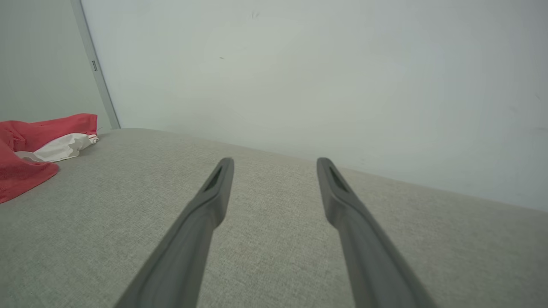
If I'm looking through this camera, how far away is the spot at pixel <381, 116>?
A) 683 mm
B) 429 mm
B)
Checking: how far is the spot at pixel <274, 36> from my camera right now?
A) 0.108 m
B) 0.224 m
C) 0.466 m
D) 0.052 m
C)
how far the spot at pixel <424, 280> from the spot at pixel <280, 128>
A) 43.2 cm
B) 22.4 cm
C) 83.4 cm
A)
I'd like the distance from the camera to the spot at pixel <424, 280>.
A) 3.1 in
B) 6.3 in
B)
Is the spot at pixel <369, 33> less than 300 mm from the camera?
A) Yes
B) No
B)
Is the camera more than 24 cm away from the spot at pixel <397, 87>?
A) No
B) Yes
B)
